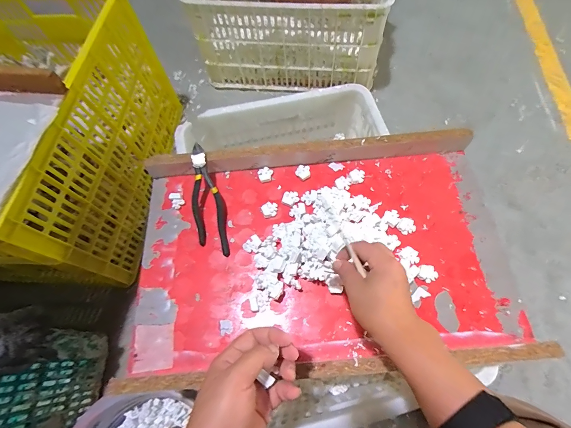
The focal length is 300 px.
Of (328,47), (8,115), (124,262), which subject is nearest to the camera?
(8,115)

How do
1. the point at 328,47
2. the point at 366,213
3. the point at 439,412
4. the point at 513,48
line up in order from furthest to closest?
the point at 513,48 → the point at 328,47 → the point at 366,213 → the point at 439,412

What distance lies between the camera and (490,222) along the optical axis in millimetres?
494

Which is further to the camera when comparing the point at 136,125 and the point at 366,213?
the point at 136,125

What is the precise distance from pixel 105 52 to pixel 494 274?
2.856 feet

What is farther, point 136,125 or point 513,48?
point 513,48

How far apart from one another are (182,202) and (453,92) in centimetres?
98.5

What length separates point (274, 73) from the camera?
3.293ft

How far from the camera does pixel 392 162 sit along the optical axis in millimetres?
565

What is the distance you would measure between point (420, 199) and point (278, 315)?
319 mm

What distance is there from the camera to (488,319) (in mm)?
441

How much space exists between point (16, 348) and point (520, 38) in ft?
5.490

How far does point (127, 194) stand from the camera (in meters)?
0.766

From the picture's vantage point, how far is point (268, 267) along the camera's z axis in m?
0.481

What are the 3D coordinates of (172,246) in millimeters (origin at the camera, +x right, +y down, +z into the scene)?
(-194, 56, 524)

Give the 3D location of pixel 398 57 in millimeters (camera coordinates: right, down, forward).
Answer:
(432, -599, 1121)

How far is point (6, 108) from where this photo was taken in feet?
1.807

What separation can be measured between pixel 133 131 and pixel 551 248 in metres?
1.137

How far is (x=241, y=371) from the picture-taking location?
259 mm

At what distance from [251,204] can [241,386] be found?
338mm

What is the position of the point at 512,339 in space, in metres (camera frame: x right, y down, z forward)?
(0.329, 0.181, 0.426)

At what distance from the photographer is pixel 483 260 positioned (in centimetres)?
47.6
